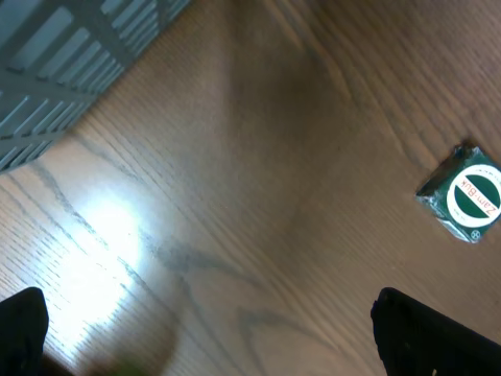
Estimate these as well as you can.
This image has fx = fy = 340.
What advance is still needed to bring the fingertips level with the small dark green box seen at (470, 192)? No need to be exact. 0.20 metres
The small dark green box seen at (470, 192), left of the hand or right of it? Right
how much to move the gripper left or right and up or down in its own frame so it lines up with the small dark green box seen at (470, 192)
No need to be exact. 0.23 metres to the right / 0.06 metres down
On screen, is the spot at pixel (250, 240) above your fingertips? Yes
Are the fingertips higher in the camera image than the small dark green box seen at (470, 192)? No
